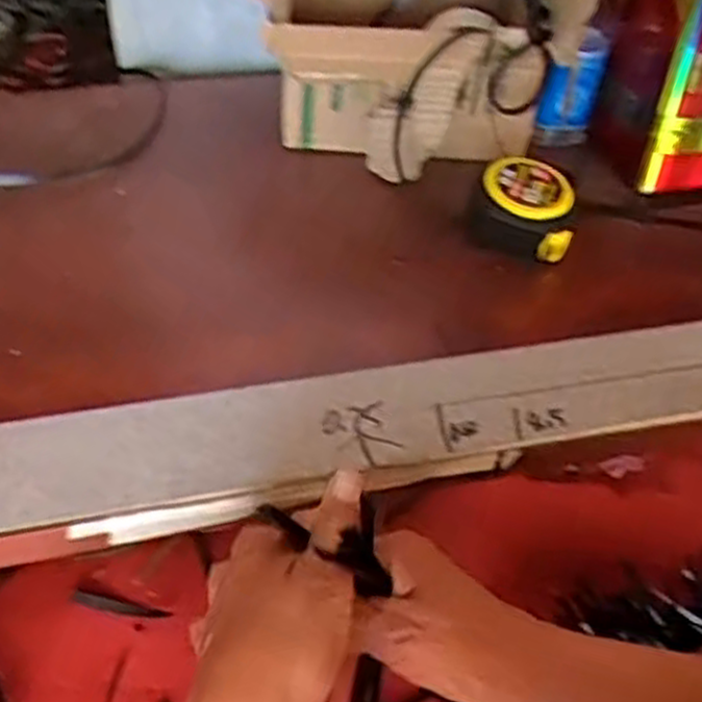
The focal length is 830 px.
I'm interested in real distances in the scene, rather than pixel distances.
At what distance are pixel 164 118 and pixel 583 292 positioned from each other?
40.9 cm

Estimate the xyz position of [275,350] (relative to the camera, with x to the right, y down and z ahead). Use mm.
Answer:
(-55, 0, 601)

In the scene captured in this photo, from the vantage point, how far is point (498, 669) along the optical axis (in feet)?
1.200

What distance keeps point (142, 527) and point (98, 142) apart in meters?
0.427

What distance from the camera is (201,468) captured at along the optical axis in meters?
0.506

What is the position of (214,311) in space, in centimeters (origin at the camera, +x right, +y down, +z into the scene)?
(-10.1, -2.9, 60.7)

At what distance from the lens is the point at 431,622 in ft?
1.221

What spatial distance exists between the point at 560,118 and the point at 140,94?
0.405 m

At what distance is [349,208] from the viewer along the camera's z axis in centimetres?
69.2

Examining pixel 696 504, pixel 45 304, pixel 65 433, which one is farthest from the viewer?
pixel 696 504

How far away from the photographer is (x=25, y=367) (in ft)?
1.880

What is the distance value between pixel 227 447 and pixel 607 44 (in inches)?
19.55

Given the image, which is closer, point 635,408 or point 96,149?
point 635,408

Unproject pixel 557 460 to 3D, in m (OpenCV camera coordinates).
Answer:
(0.136, 0.073, 0.562)

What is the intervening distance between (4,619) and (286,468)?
1.818 ft

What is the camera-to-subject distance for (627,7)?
0.708 meters

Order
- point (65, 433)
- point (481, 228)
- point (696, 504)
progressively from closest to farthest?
point (65, 433)
point (481, 228)
point (696, 504)

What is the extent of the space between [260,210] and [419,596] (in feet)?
1.261

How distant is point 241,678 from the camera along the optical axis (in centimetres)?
31.5

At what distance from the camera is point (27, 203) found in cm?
68.2

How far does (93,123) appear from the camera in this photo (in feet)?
2.519

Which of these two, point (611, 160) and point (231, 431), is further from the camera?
point (611, 160)

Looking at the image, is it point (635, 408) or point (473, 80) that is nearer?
point (635, 408)
